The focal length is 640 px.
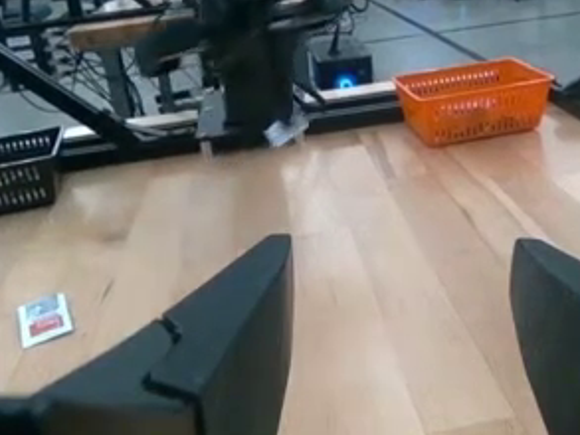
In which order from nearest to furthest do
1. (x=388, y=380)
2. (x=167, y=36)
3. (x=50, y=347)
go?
1. (x=388, y=380)
2. (x=50, y=347)
3. (x=167, y=36)

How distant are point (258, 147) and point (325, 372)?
0.41m

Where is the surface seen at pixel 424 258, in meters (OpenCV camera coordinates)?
(0.098, 0.029, 0.465)

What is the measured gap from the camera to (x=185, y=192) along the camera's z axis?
649mm

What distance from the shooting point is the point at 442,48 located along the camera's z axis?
3.14m

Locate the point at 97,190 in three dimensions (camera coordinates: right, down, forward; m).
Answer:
(-0.197, -0.029, 0.683)

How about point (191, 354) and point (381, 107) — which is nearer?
point (191, 354)

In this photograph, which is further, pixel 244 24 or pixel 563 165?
pixel 563 165

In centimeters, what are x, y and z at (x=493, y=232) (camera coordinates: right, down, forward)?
(15.6, 1.1, 48.3)

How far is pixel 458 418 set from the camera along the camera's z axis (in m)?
0.32

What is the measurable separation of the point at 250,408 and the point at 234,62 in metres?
0.46

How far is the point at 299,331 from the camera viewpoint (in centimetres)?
40.8

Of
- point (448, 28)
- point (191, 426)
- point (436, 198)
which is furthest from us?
point (448, 28)

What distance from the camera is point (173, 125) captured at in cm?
79.2

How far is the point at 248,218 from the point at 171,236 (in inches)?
2.63

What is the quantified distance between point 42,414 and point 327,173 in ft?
1.99

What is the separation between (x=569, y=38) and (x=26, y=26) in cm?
247.9

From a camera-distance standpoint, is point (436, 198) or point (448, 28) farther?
point (448, 28)

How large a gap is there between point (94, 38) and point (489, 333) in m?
1.45

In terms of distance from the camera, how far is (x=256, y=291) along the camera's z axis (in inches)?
3.33

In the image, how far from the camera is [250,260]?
95 mm

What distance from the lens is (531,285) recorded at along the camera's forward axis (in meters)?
0.09

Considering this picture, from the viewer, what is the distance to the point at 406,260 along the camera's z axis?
466 millimetres
